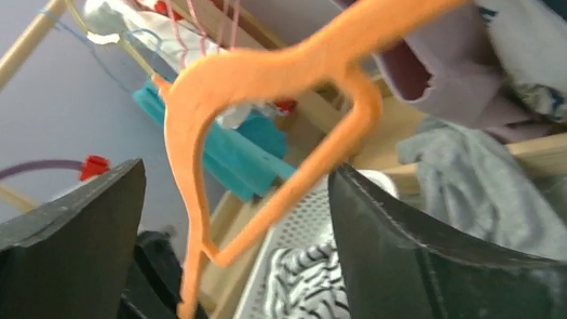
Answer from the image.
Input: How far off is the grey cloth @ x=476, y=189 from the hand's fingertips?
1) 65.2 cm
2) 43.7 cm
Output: 2) 43.7 cm
